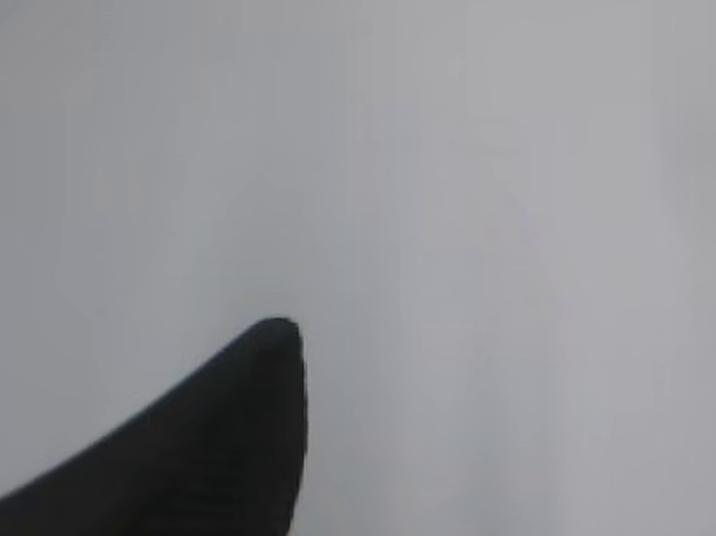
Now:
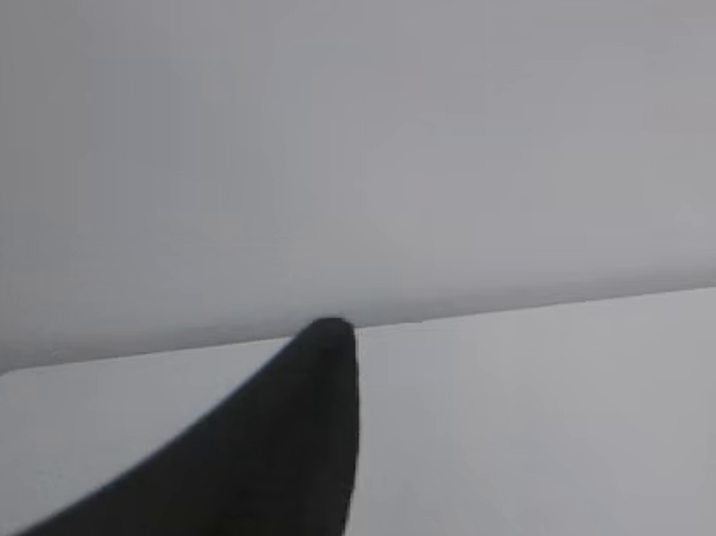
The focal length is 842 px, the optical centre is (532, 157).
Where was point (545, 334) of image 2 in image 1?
out of view
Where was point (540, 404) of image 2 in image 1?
out of view
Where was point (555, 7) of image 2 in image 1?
out of view
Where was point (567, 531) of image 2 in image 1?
out of view
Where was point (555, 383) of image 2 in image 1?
out of view
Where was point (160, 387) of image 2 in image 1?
out of view
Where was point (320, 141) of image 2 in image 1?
out of view
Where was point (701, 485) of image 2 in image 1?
out of view
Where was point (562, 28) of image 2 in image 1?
out of view
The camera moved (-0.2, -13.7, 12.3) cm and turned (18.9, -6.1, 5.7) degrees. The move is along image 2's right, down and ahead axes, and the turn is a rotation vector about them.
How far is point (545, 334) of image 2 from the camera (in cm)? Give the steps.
Match in image 1: out of view, so can't triangulate
Estimated depth: about 55.6 cm
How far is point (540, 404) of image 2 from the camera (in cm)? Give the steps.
Match in image 1: out of view, so can't triangulate
Estimated depth: about 50.7 cm
